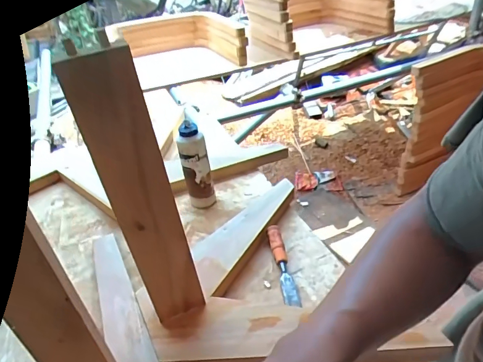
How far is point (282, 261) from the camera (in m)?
0.70
